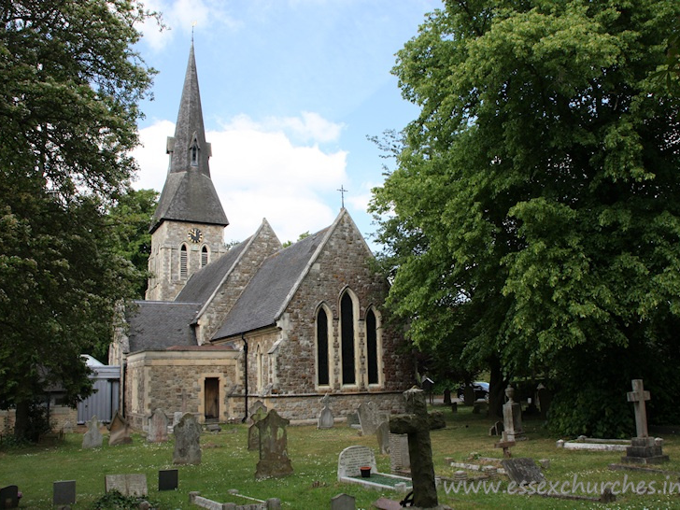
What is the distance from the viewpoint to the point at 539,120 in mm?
14699

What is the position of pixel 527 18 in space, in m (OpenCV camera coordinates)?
(4.15, -5.24, 13.47)

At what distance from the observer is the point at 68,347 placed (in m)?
11.7

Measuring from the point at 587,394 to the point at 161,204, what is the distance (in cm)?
3116

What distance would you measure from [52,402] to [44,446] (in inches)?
336

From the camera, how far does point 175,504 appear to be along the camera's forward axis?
8760 mm

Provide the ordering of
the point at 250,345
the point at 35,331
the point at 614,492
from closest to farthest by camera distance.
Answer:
the point at 614,492, the point at 35,331, the point at 250,345

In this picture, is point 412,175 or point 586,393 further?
point 412,175

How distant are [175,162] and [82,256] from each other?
30755mm

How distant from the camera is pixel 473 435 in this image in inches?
684

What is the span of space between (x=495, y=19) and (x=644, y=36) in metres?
3.57

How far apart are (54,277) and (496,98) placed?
1063 centimetres

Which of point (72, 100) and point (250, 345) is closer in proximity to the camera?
point (72, 100)

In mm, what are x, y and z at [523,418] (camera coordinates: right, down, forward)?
(6955, 6211, 23051)

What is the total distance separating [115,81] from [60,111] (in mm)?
2520

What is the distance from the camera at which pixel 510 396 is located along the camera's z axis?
51.9ft

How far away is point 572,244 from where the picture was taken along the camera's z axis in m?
13.4

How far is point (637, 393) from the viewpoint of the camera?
459 inches

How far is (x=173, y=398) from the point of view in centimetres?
2451

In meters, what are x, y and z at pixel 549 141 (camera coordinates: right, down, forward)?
(5.14, -2.78, 14.91)

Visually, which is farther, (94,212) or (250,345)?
(250,345)

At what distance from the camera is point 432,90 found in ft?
52.8

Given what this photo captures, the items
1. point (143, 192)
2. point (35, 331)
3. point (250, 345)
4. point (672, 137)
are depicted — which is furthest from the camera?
point (143, 192)
